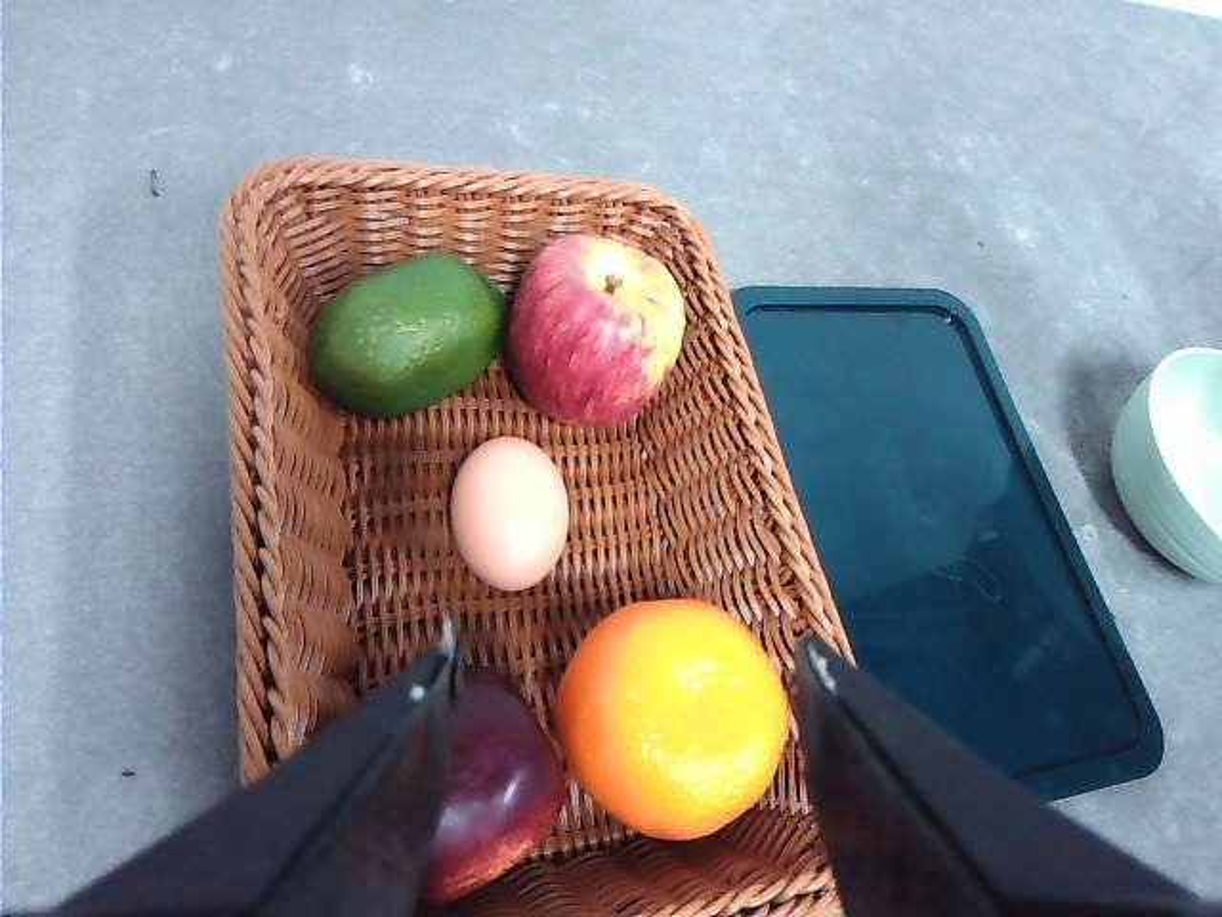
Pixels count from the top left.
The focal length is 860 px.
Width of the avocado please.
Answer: Probably around 5 centimetres.
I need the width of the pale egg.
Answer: The pale egg: about 4 centimetres.
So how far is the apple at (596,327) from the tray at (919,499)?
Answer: I'd say 20 centimetres.
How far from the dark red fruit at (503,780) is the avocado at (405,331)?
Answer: That's roughly 16 centimetres.
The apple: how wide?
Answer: That'd be about 7 centimetres.
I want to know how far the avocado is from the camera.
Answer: The avocado sits about 32 centimetres away.
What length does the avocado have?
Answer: 8 centimetres.
